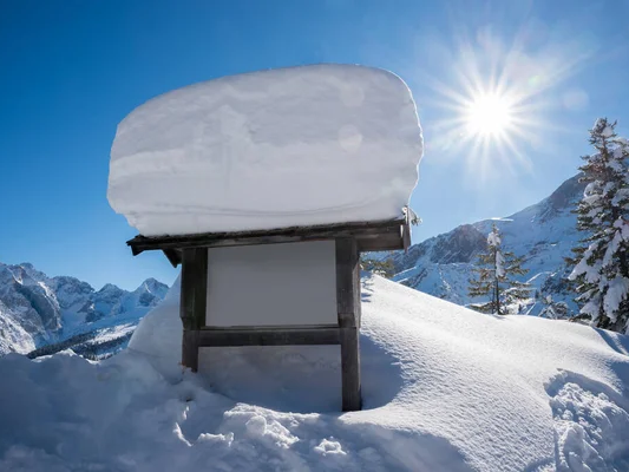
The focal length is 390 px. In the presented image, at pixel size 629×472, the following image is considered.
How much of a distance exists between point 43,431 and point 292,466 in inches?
84.8

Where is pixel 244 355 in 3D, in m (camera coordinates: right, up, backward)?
(-1.09, -1.88, -6.21)

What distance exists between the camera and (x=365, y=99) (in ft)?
17.1

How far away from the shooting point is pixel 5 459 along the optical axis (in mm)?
3018

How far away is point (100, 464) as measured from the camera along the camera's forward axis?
3.27 meters

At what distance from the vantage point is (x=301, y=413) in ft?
15.3

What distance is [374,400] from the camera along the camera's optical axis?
5182mm

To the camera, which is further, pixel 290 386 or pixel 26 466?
pixel 290 386

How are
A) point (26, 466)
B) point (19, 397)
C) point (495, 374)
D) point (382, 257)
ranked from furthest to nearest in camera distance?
point (382, 257)
point (495, 374)
point (19, 397)
point (26, 466)

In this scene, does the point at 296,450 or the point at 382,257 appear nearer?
the point at 296,450

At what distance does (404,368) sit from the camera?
5.81 meters

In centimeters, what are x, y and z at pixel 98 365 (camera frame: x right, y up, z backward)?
(-241, -145, -446)

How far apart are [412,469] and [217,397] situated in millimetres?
2370

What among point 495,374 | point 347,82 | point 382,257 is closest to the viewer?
point 347,82

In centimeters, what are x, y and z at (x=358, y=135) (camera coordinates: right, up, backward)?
(56, 130, -506)

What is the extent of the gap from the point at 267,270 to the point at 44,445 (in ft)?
10.5

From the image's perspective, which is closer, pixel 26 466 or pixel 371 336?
pixel 26 466

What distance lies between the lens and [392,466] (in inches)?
144

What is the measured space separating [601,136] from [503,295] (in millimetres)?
14190

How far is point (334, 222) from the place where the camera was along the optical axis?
512 centimetres

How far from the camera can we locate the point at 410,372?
5.71m

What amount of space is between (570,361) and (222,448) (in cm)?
821

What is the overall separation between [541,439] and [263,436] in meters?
3.66
